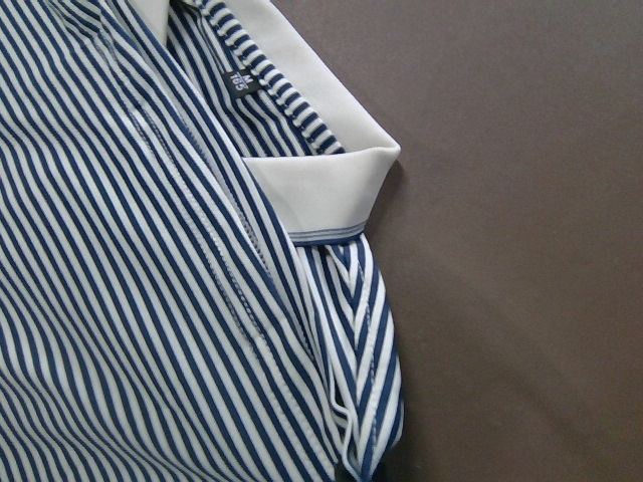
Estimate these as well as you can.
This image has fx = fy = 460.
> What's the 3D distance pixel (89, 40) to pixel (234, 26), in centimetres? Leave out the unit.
7.5
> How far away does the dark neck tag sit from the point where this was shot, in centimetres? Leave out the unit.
22.3
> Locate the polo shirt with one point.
(121, 301)
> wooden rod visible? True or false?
false
